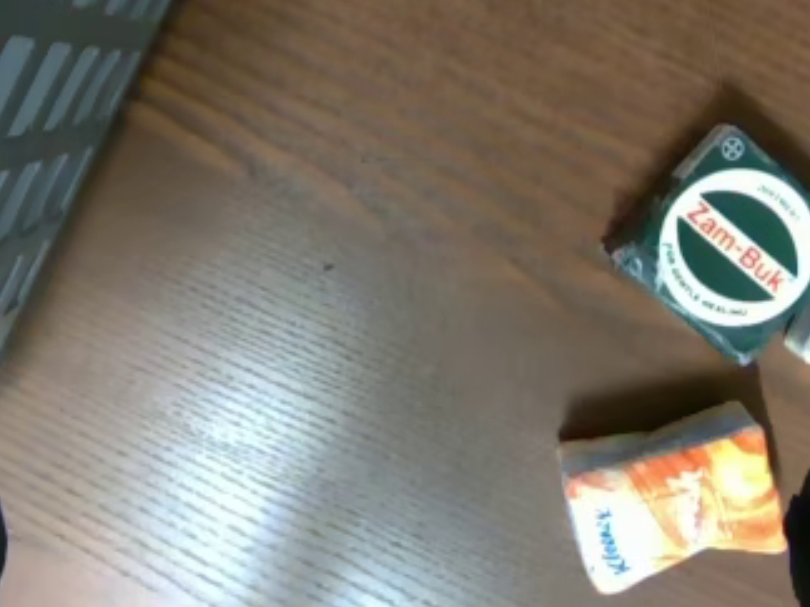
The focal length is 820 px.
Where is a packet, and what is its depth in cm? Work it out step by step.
Location: (668, 487)
Endpoints: (573, 521), (770, 473)
Apparent size = sqrt((770 - 573)^2 + (521 - 473)^2) = 203 px
Real size: about 7.2 cm
Depth = focal length * real size / apparent size = 820 * 7.2 / 203 = 29.1 cm
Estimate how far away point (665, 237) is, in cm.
28.7
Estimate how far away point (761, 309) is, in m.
0.29
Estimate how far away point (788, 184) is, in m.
0.28
